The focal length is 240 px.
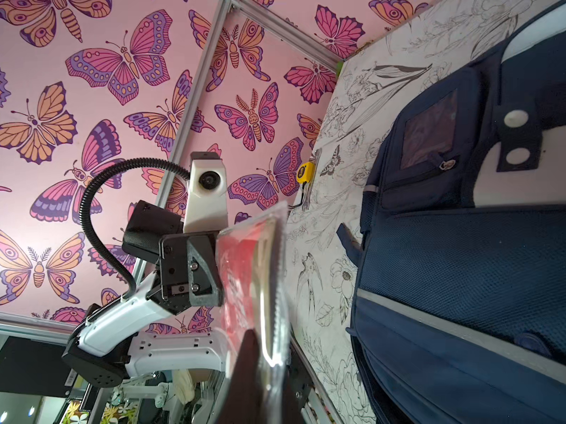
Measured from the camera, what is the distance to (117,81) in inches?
23.68

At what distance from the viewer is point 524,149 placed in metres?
0.224

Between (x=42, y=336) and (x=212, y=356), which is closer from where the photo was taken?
(x=212, y=356)

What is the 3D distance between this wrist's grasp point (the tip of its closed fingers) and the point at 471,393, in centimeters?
18.3

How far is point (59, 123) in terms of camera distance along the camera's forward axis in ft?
1.873

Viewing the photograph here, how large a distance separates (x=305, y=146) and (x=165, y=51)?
0.495 metres

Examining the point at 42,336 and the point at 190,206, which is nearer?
the point at 190,206

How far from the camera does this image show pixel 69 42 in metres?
0.550

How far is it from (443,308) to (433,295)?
0.014 meters

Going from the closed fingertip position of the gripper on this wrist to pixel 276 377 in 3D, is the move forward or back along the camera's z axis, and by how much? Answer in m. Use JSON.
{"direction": "back", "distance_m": 0.025}

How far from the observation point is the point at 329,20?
2.151ft

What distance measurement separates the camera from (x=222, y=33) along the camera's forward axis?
0.672m

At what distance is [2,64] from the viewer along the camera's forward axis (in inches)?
20.10

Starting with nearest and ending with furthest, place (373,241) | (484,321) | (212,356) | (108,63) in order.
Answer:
(484,321), (373,241), (212,356), (108,63)

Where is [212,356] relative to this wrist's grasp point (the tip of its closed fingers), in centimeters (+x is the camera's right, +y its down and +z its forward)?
(-12.9, 21.7, 36.7)

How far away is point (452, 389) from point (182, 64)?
805 millimetres

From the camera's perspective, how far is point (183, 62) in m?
0.648

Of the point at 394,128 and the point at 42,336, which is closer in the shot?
the point at 394,128

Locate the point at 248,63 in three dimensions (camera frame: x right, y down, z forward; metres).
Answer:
(-0.108, -0.426, 0.714)

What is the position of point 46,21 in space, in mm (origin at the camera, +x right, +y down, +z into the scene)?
(-593, -450, 527)

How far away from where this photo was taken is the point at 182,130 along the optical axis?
65.8 cm

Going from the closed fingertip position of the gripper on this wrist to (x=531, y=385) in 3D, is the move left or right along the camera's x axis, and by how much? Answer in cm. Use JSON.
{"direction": "right", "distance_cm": 16.1}

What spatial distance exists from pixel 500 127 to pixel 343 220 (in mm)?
321

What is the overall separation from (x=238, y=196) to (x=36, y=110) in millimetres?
576

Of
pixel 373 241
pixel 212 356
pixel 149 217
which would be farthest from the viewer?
pixel 212 356

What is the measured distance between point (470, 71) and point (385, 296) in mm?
267

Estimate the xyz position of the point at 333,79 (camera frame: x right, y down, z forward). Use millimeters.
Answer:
(165, -422, 827)
